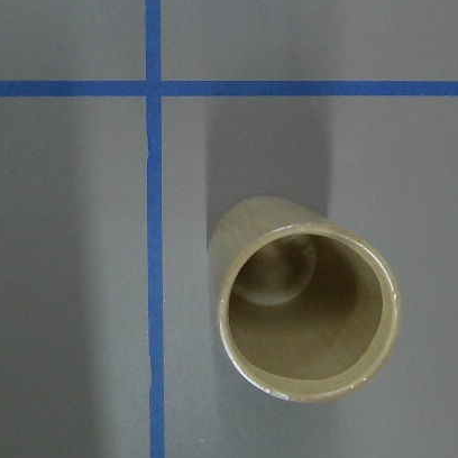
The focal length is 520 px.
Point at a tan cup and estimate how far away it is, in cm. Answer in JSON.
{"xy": [308, 298], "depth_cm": 33.3}
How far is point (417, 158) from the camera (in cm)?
35.0
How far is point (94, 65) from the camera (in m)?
0.33
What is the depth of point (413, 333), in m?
0.36
